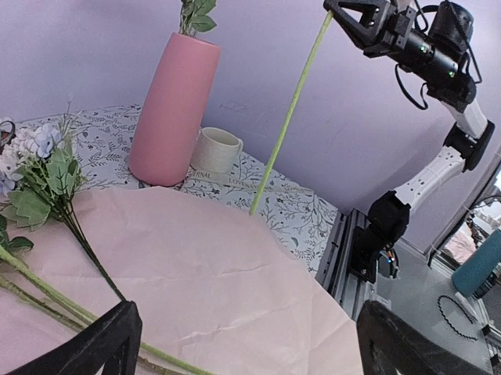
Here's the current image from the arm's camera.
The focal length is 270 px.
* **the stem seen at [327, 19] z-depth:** 11.3 inches
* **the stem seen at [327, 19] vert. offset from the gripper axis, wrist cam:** up: 6.1 inches
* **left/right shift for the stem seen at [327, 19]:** right: 4.0 inches
